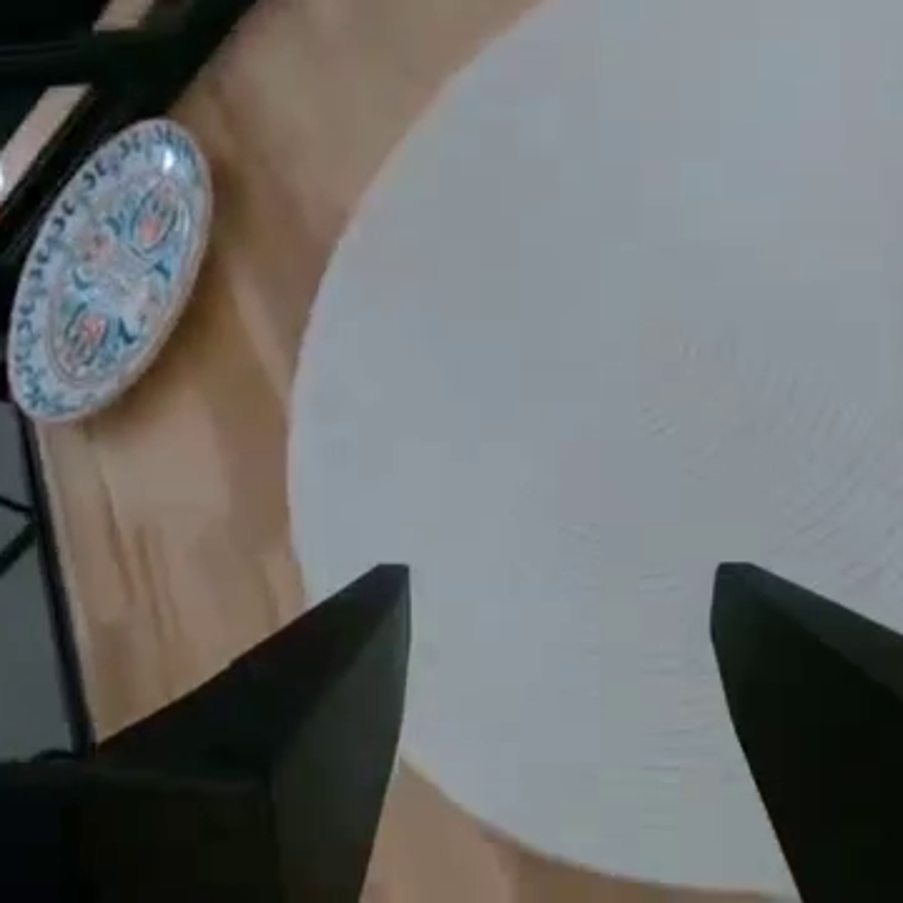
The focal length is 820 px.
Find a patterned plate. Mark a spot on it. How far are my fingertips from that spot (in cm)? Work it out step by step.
Where the fingertips would meet: pixel (562, 596), depth ≈ 10.9 cm
Patterned plate: pixel (119, 247), depth ≈ 53.0 cm
Forward = object depth - fingertip depth = 53.0 - 10.9 = 42.1 cm
Right of the fingertips ≈ -24.9 cm
Down from the fingertips ≈ -15.7 cm
Total distance = √(forward² + right² + down²) = √(42.1² + (-24.9)² + (-15.7)²) = 51.4 cm
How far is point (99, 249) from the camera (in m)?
0.542
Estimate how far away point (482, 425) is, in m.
0.325
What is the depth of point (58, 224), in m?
0.563
